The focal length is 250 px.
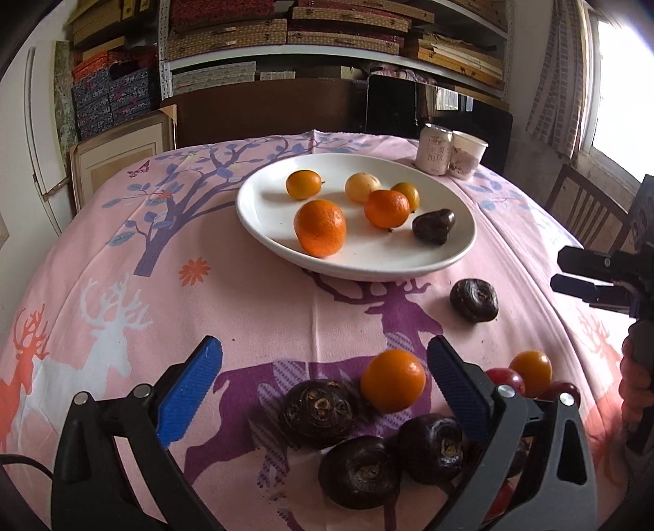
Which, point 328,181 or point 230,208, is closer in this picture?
point 230,208

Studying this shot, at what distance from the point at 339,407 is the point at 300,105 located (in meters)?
1.147

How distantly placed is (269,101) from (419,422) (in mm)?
1170

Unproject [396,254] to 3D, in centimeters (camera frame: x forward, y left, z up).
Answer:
(22.3, -6.6, 1.3)

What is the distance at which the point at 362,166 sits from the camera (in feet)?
1.126

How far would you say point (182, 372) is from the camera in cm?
7.7

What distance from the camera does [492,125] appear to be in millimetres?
1010

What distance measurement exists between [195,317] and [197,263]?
2.42 inches

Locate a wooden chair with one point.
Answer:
[589, 213]

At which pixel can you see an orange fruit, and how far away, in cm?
(393, 380), 11.7 cm

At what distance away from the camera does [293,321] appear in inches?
6.89

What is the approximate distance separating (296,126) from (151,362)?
43.62 inches

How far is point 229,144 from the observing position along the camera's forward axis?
0.464 m

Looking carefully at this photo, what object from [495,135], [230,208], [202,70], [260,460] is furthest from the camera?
[495,135]

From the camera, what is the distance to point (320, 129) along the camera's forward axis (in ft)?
3.356

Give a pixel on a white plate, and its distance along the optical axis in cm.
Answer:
(261, 213), 25.1 cm

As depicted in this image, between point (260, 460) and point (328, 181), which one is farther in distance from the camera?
point (328, 181)

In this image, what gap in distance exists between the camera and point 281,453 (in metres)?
0.109

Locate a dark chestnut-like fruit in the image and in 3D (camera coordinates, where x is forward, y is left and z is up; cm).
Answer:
[434,227], at (21.6, -10.2, 3.9)

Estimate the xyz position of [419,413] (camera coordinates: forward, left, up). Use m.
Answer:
(0.128, -0.058, -0.088)

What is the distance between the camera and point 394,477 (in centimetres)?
8.8
